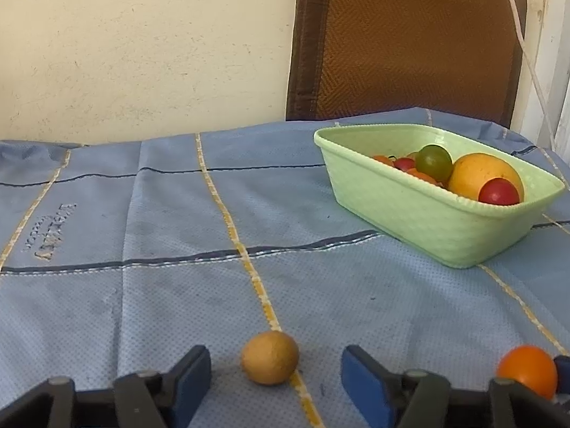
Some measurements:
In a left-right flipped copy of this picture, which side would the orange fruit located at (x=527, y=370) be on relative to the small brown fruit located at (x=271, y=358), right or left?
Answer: left
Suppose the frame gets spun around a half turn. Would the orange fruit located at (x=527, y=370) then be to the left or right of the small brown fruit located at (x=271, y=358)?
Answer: left
